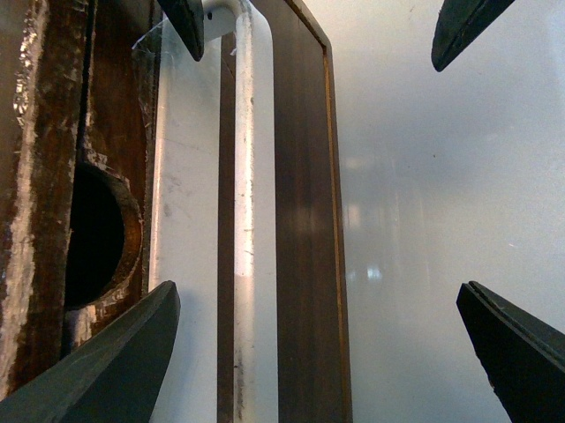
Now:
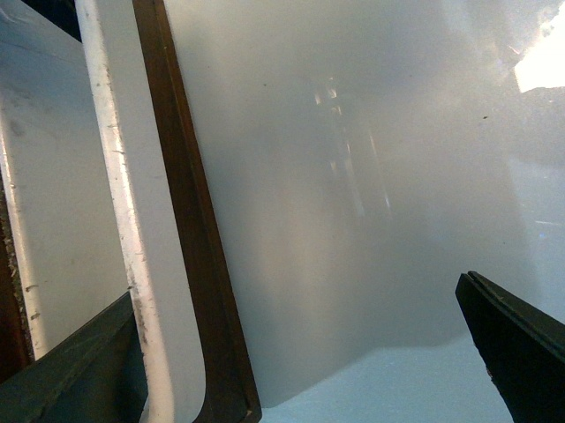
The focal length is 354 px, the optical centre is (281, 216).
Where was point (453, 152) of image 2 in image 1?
out of view
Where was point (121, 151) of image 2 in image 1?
moved
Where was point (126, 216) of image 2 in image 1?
moved
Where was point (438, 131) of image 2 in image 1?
out of view
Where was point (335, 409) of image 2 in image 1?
out of view
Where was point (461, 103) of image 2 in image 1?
out of view
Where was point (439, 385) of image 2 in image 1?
out of view
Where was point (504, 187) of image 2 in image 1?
out of view
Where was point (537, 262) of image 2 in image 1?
out of view
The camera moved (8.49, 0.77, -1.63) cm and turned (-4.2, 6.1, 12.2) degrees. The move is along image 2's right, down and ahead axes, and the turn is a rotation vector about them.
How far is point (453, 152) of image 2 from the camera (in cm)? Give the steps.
In image 1: out of view, so can't triangulate
Depth ~ 20.8 cm
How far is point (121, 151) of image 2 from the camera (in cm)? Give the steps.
In image 1: it moved, so can't triangulate
Depth ~ 7.6 cm
